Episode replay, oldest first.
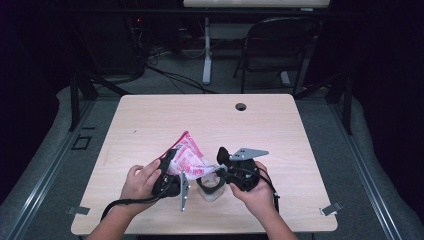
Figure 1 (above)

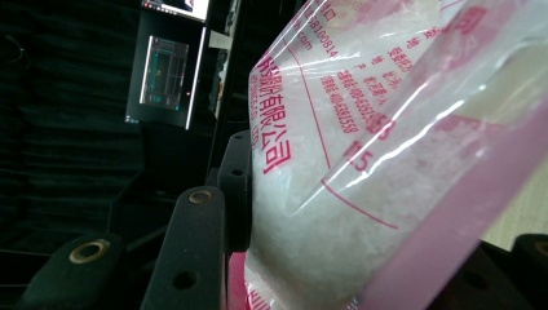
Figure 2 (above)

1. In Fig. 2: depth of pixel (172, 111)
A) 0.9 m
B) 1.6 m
B
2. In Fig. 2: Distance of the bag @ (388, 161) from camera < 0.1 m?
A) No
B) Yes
B
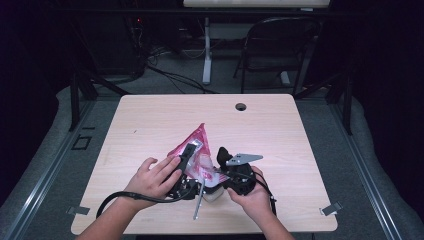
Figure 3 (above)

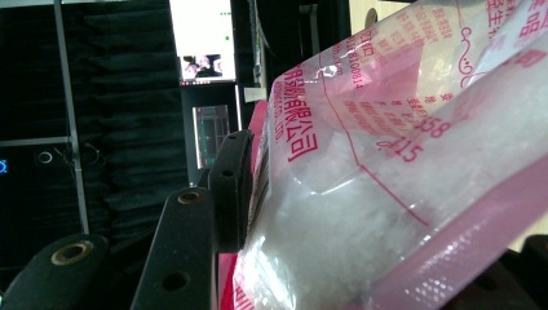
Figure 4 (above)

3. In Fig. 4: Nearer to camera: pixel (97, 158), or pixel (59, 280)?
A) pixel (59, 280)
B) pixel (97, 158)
A
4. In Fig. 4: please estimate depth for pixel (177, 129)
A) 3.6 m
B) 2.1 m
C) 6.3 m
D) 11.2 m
B
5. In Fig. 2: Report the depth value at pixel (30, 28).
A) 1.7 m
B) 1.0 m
A
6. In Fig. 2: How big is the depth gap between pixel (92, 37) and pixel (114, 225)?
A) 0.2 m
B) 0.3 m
B
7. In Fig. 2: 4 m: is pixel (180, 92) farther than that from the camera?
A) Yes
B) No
B
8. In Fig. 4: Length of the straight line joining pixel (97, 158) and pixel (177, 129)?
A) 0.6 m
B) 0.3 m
A
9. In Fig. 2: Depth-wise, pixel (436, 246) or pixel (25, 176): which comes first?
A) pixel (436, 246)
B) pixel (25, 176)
A
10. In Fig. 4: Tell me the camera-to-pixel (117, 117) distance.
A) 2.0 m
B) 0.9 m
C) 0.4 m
A
